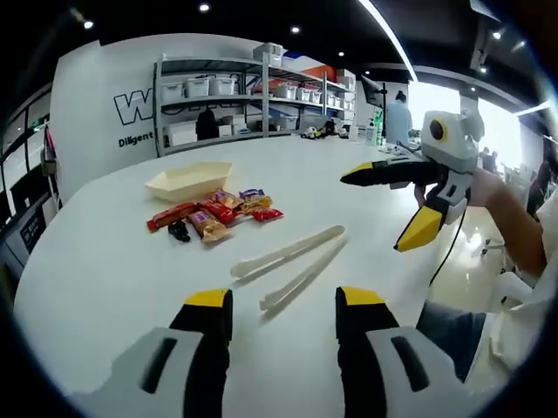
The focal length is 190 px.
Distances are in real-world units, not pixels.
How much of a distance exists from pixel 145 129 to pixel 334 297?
2797 millimetres

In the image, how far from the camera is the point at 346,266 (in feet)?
0.568

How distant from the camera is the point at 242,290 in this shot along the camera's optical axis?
0.149m

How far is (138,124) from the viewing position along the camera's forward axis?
5.627ft

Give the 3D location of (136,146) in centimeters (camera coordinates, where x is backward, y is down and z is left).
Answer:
(-181.4, -85.2, 198.2)

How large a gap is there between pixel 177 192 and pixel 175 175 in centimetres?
17.8

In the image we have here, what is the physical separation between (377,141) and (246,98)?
177.7 cm

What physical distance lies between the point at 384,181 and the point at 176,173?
46.7cm

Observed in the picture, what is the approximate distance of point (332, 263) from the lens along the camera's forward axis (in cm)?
17.8

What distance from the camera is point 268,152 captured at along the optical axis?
2.422 ft

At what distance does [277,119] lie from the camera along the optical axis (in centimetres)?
257.7

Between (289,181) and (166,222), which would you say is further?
(289,181)

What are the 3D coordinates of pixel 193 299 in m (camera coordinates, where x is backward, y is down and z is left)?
(-0.088, 0.052, 0.051)

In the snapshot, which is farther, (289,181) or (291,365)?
(289,181)

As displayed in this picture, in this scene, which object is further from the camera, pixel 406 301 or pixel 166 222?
pixel 166 222

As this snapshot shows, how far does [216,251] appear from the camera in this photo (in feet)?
0.638

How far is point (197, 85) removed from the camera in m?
1.621
